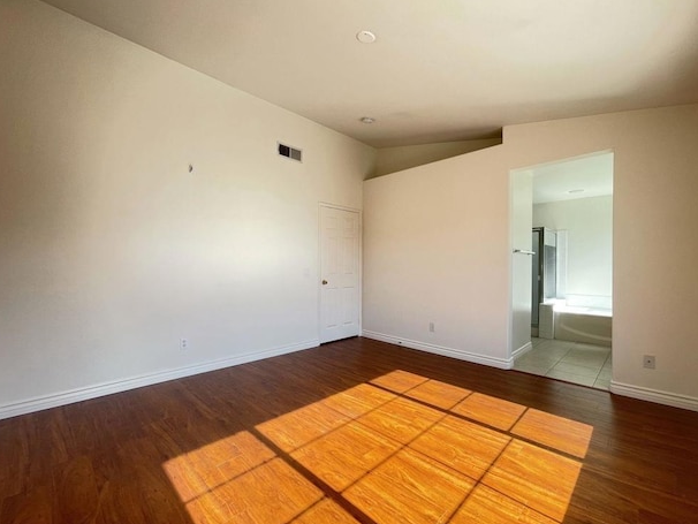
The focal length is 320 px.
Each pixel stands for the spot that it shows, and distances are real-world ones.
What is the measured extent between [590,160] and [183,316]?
540 cm

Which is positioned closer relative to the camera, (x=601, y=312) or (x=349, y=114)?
(x=349, y=114)

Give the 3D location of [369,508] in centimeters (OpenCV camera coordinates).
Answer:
(10, 126, 162)

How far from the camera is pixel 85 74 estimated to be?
2.81 m

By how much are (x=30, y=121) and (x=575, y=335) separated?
7.16 metres

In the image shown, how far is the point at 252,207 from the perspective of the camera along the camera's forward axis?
13.1ft

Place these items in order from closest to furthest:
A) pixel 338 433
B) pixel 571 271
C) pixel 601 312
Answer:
pixel 338 433 < pixel 601 312 < pixel 571 271

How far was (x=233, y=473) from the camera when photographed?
1889 millimetres

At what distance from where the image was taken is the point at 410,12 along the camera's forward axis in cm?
225

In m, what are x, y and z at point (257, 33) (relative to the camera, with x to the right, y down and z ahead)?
(-0.76, -1.89, 2.67)

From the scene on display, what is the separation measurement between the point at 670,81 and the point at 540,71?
96cm

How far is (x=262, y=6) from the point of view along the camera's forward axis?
236cm

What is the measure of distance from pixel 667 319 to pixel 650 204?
1062mm

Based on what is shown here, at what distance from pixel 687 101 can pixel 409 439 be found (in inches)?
145

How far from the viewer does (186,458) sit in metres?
2.03

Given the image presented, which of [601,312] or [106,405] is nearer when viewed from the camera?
[106,405]

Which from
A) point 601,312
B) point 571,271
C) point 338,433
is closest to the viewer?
point 338,433

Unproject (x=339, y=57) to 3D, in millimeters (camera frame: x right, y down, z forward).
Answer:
(-85, -1825, 2856)

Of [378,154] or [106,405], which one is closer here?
[106,405]

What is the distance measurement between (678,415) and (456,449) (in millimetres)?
2115

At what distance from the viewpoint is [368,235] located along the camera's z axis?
5402 millimetres

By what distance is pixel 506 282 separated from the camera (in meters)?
3.80

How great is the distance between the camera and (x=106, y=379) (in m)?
2.95
